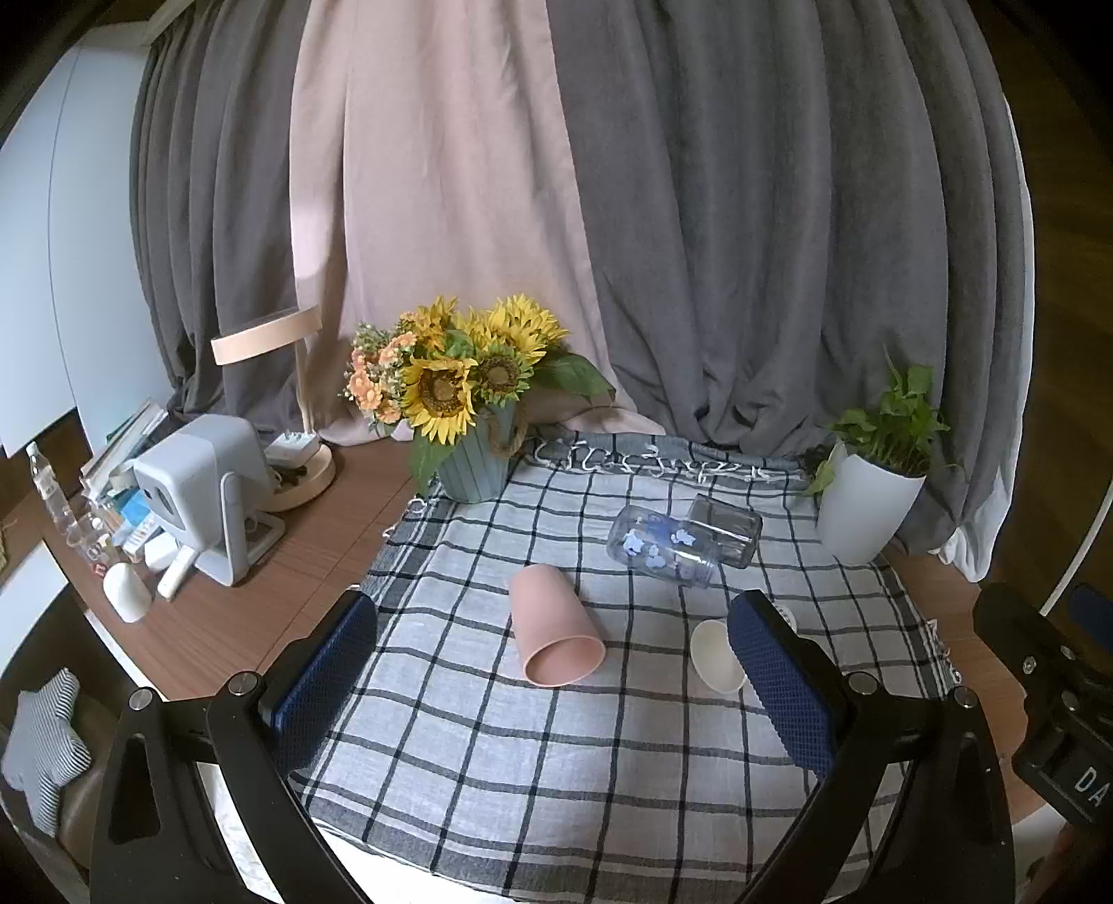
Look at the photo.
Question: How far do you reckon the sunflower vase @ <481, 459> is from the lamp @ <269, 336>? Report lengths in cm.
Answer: Roughly 33.3 cm.

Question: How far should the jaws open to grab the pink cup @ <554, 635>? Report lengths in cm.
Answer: Roughly 6.9 cm.

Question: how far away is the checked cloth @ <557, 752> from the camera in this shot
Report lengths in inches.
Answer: Roughly 11.8 in.

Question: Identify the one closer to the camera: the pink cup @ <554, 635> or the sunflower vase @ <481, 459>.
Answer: The pink cup.

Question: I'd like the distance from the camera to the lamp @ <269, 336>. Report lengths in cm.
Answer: Roughly 44.5 cm.

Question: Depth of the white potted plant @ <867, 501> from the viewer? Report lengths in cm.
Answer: Roughly 41.7 cm.

